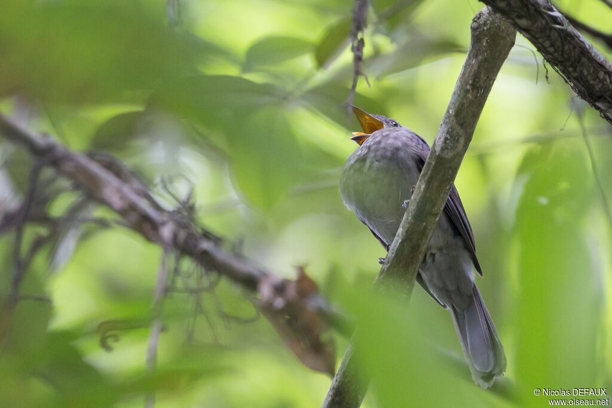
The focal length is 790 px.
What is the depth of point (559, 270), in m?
0.295
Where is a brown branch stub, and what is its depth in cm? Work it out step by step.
Location: (299, 319)
Edges: (272, 275), (331, 374)
Size in the image = √((331 - 272)² + (374 - 275)²) = 115 px
True size ≈ 8.3 cm
Distance from the camera = focal length × true size / size in the image = 790 × 8.3 / 115 = 57.0 cm
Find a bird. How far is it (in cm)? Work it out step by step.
Location: (447, 245)
Edges: (354, 108), (501, 375)
Size in the image = √((501 - 354)² + (375 - 108)²) = 305 px
True size ≈ 24.2 cm
Distance from the camera = focal length × true size / size in the image = 790 × 24.2 / 305 = 62.7 cm
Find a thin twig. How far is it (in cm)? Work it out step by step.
Location: (20, 232)
Edges: (9, 306), (36, 160)
Size in the image = √((36 - 9)² + (306 - 160)²) = 148 px
True size ≈ 9.9 cm
Distance from the camera = focal length × true size / size in the image = 790 × 9.9 / 148 = 52.8 cm
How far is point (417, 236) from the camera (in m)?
0.465
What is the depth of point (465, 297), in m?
0.660
